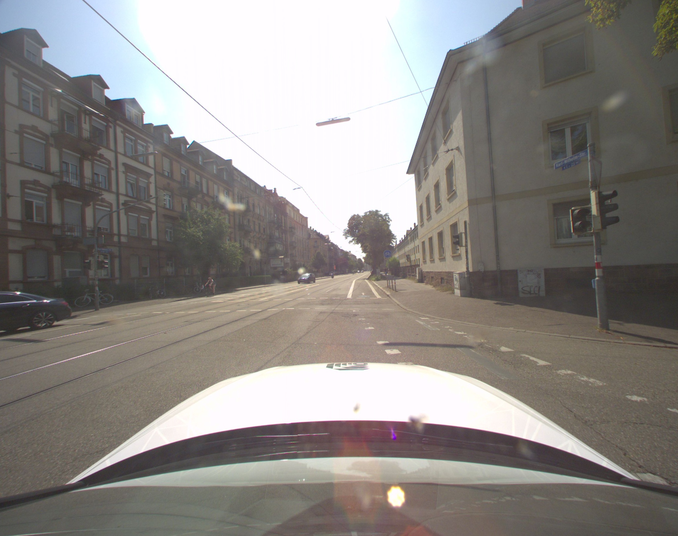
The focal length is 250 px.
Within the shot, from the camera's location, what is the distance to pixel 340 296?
15.2 metres

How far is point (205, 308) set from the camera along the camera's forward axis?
13.1 m

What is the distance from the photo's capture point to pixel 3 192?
15.2 meters

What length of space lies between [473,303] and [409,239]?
207ft

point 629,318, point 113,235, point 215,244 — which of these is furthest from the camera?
point 215,244

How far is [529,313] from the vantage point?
297 inches

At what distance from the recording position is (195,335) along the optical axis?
7.04m

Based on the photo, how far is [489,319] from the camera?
7.39m

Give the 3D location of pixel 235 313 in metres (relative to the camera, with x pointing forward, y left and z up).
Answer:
(10.67, 4.55, -1.94)

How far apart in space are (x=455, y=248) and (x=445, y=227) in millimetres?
1507

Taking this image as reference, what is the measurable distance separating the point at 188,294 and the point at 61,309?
1442 centimetres

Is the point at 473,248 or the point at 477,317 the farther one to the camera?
the point at 473,248

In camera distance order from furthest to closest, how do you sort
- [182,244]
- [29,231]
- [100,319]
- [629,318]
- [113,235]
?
[182,244]
[113,235]
[29,231]
[100,319]
[629,318]

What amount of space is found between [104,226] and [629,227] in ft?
106

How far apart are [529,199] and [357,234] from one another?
37.2 meters

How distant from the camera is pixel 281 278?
45942 millimetres

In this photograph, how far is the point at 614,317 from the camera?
6.34 m

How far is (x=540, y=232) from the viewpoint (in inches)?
383

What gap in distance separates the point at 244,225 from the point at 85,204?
2265 cm

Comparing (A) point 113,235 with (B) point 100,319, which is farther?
(A) point 113,235

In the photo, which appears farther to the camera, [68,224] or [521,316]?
[68,224]

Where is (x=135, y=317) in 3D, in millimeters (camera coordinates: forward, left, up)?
(11038, 9065, -2176)

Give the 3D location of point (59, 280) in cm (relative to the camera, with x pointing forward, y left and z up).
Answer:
(1784, 1997, -95)
